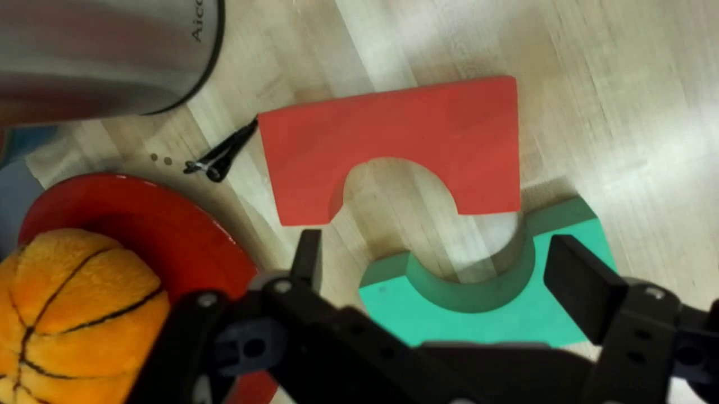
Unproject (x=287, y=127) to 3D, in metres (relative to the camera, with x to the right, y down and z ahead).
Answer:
(-0.045, -0.046, 0.253)

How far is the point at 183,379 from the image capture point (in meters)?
0.080

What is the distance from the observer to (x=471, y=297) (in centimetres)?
27.8

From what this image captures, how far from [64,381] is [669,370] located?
33.5 centimetres

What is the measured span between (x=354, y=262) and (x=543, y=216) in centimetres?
13.7

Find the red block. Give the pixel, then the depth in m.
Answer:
(393, 128), 0.237 m

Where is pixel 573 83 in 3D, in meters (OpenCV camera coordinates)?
(0.124, -0.069, 0.240)

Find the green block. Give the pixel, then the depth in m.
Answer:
[478,323], 0.263 m

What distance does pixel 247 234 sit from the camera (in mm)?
330

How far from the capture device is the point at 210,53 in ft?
0.915

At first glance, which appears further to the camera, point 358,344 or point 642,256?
point 642,256

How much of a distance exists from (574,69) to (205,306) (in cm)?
23.5

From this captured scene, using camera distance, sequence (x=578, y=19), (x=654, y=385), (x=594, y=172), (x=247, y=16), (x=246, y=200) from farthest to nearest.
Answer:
1. (x=246, y=200)
2. (x=247, y=16)
3. (x=594, y=172)
4. (x=578, y=19)
5. (x=654, y=385)

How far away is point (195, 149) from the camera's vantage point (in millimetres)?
317

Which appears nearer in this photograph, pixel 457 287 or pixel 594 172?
pixel 594 172

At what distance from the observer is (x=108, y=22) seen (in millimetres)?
204

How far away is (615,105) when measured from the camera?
23.9 cm

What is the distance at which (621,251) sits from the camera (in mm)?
264

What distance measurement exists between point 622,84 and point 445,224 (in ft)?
0.437
